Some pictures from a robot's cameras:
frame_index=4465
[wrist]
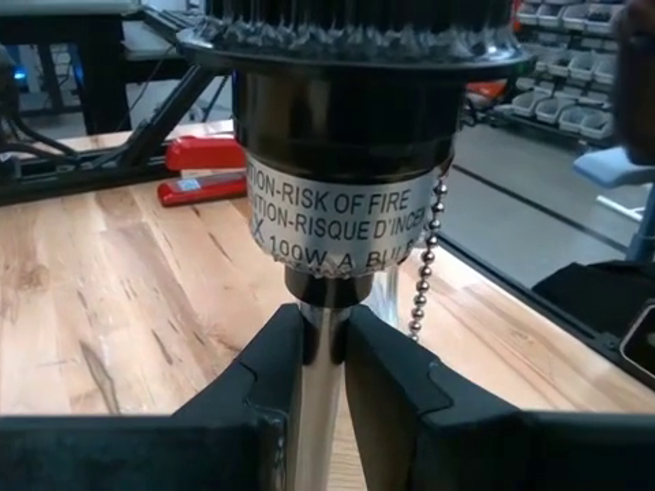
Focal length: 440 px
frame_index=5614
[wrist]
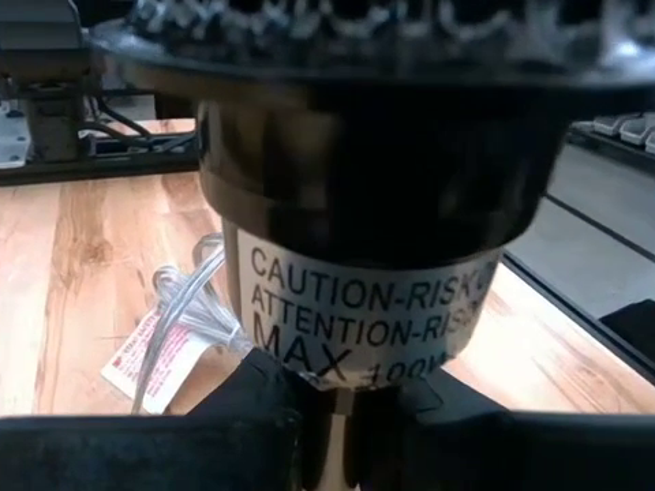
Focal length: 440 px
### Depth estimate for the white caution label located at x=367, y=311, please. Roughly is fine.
Its depth is about 57mm.

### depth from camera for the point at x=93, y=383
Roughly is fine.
Around 227mm.

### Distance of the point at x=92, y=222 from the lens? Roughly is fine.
Looks like 345mm.

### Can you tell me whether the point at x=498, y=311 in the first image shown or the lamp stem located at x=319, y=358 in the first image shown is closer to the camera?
the lamp stem located at x=319, y=358 in the first image shown

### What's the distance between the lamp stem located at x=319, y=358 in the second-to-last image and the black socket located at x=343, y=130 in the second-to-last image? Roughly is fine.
Roughly 50mm in a straight line.

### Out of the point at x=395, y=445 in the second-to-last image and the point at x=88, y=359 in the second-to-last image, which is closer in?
The point at x=395, y=445 in the second-to-last image, by the look of it.

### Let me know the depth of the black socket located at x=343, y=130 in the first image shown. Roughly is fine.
About 69mm.

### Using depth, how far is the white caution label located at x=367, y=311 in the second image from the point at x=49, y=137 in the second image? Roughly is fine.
Close to 436mm.

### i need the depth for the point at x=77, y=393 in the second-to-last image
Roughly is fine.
It's 227mm away.

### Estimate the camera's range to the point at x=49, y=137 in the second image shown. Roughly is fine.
That's 387mm.

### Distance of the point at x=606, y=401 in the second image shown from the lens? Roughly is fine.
Approximately 269mm.

